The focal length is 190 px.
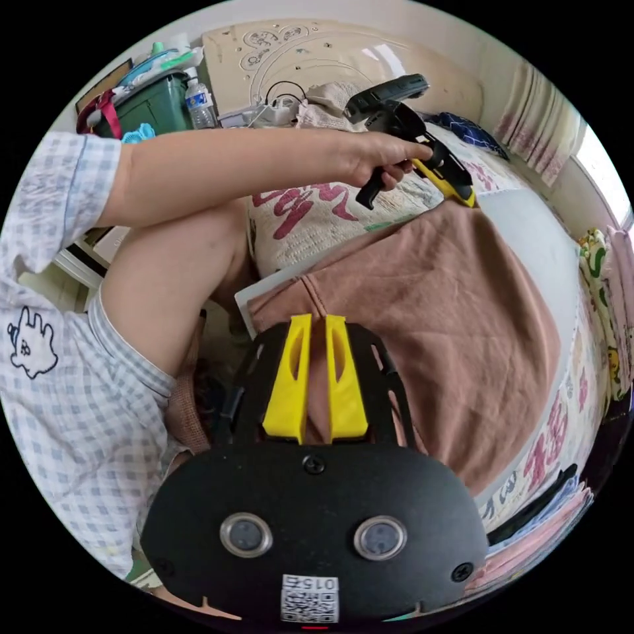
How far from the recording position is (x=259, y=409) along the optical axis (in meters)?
0.07

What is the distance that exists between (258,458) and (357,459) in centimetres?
2.9

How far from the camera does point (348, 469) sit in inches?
1.70

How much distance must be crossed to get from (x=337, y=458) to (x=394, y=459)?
0.02 meters

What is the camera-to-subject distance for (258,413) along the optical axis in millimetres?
66

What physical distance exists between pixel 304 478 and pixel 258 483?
1.3cm

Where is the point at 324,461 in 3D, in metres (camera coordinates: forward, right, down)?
(0.046, 0.003, 0.040)

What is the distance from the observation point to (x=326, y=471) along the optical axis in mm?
43

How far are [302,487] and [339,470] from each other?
0.01 m

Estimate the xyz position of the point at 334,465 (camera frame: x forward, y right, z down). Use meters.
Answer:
(0.044, 0.006, 0.040)

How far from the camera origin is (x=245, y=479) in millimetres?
40

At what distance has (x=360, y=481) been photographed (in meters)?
0.04

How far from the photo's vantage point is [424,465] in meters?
0.04

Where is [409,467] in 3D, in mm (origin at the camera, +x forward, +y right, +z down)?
(41, 28, 42)

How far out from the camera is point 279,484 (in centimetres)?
4.0

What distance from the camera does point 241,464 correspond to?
0.144 feet

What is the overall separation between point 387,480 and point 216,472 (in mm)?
50
